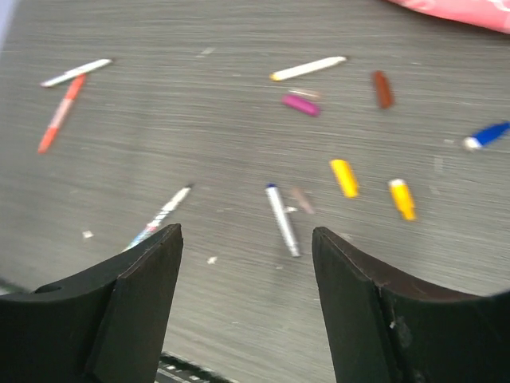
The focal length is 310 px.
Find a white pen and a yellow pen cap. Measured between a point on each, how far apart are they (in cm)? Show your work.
White pen: pixel (272, 189), depth ≈ 34.5 cm
Yellow pen cap: pixel (346, 179), depth ≈ 32.1 cm
Gap in the image plane ≈ 7.5 cm
Depth gap = 34.5 − 32.1 = 2.4 cm
Distance = √(gap in the image plane² + depth gap²) = √(7.5² + 2.4²) = 7.9 cm
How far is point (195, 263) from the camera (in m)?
0.366
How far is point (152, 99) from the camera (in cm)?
42.9
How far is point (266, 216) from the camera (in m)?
0.350
